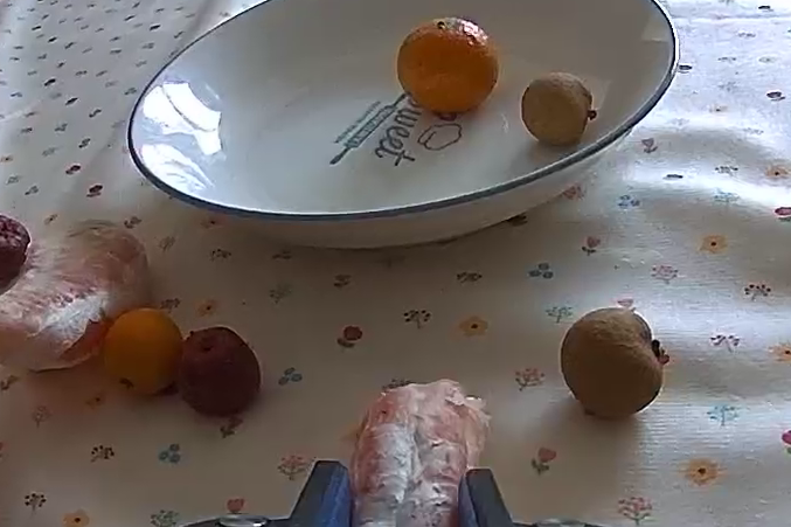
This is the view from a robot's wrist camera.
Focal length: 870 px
[request] If columns are counted from the image's right edge, is the peeled pink pomelo segment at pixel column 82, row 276's column number minus the orange at pixel column 445, row 60's positive or negative?
[reply] positive
[request] Suppose the peeled pink pomelo segment gets bumped rightward in the photo. Does that move it toward the centre?
[reply] yes
